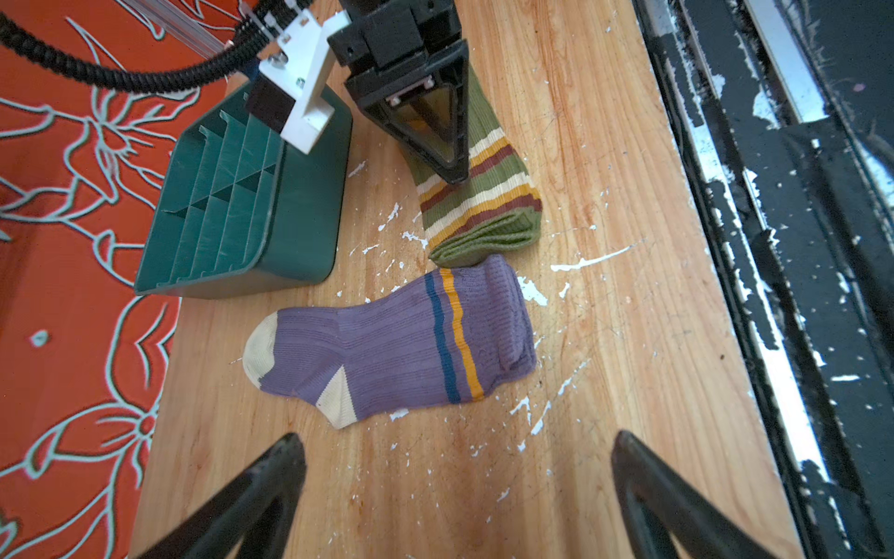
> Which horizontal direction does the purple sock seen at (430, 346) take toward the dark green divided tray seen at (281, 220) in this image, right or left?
Left.
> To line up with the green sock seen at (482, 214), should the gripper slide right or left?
Right.
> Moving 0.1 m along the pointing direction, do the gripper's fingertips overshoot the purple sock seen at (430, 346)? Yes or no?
No.
